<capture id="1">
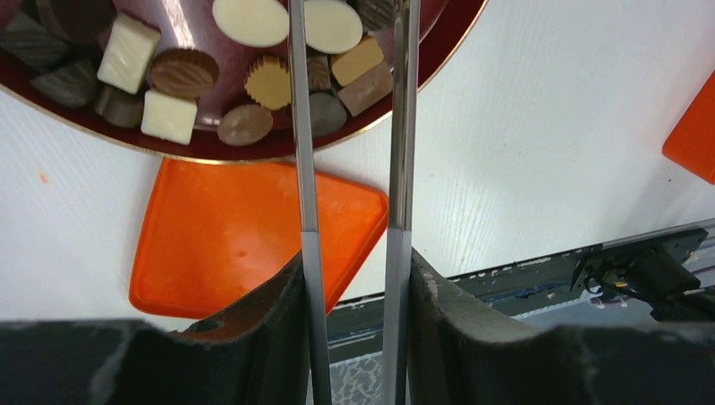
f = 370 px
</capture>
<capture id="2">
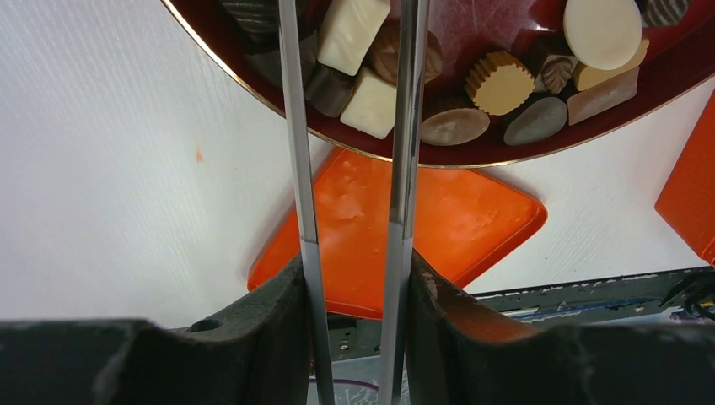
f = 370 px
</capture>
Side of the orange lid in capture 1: left.
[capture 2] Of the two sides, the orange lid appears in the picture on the right.
